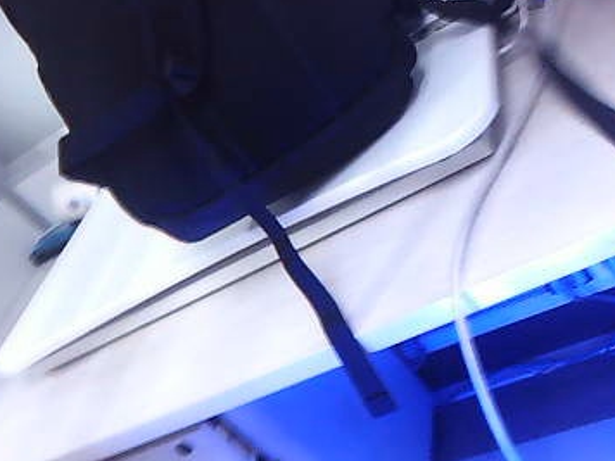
Q1. the depth at pixel (515, 223)?
A1. 64.8 centimeters.

Q2. Please report the distance between the lens and pixel (237, 299).
A2. 85.8 centimeters.

Q3. What depth would a depth sensor at the camera report for pixel (249, 290)?
A3. 85.7 centimeters.

